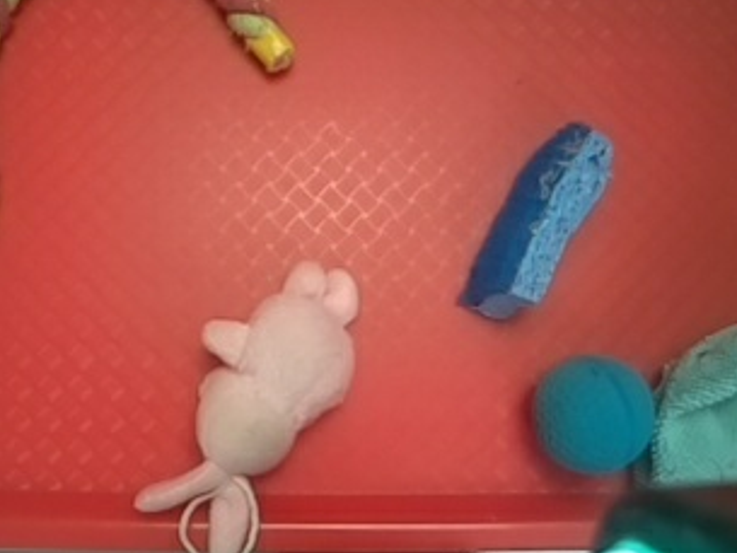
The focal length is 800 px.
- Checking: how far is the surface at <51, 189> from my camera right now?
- 29.0 cm.
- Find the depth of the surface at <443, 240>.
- 30.2 cm.
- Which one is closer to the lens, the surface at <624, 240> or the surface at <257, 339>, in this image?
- The surface at <257, 339>.
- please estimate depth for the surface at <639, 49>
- 32.4 cm.
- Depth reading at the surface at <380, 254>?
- 29.9 cm.
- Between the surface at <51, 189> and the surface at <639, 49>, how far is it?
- 23.3 cm.
